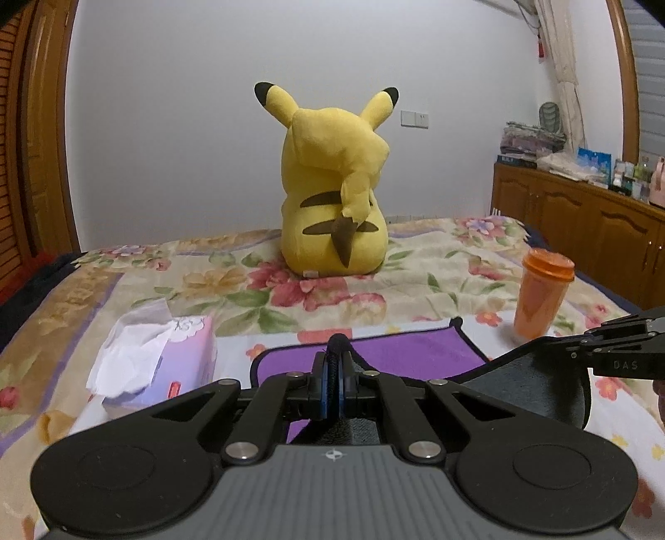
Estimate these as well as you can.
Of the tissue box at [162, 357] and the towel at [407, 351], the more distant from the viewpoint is the towel.
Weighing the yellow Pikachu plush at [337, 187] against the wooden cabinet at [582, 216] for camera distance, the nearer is the yellow Pikachu plush.
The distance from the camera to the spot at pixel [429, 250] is 78.2 centimeters.
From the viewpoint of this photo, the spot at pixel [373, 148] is 54.2 centimeters away.
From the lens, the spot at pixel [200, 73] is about 115.5 centimeters away.
